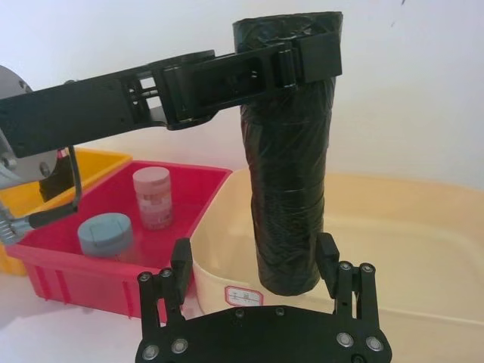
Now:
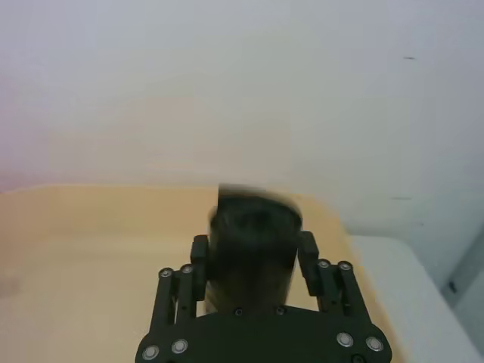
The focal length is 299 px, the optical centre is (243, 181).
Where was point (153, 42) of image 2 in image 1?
[352, 70]
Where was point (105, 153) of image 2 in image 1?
hidden
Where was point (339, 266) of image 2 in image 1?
on the gripper
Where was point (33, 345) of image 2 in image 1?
hidden
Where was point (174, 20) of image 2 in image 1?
[372, 55]
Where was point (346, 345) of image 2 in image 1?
on the gripper
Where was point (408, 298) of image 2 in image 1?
out of view
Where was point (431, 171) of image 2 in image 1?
out of view
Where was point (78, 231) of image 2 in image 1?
hidden
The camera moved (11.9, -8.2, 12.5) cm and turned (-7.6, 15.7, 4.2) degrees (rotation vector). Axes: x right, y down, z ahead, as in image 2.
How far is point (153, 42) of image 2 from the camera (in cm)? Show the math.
Match in image 1: (352, 70)
Lens distortion: small
Corrected for the turn = (352, 70) rotated by (7.6, -15.7, -4.2) degrees = (260, 25)
Parallax in x = 260 - 153 = 107 px
Pixels from centre = 260 - 243 = 17 px
Depth = (focal length * move right - pixels from centre * move ahead) / parallax = (299 * 11.9 - 17 * 12.5) / 107 = (3558.1 - 212.5) / 107 = 3345.6 / 107 = 31.3 cm
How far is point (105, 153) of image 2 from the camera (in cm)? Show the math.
Match in image 1: hidden, so can't triangulate
Depth by eye ≈ 37.5 cm
